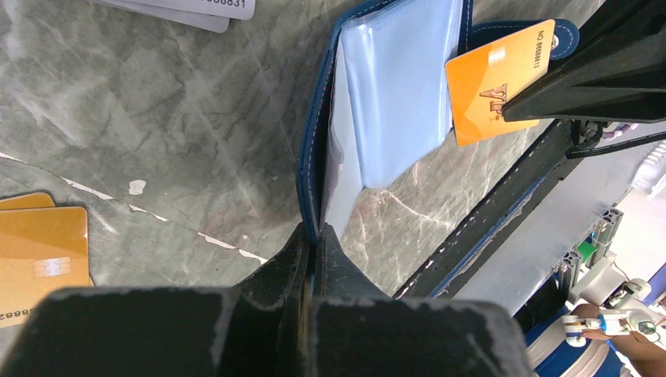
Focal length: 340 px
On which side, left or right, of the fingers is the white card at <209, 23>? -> left
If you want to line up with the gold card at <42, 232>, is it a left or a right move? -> left
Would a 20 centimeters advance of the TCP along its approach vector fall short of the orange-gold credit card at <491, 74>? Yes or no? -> No
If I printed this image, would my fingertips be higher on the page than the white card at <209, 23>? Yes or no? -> No
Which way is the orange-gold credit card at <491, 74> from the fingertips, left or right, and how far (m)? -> right: 0.094
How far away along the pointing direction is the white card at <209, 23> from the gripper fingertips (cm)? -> 3.4
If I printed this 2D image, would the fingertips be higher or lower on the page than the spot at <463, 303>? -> Higher
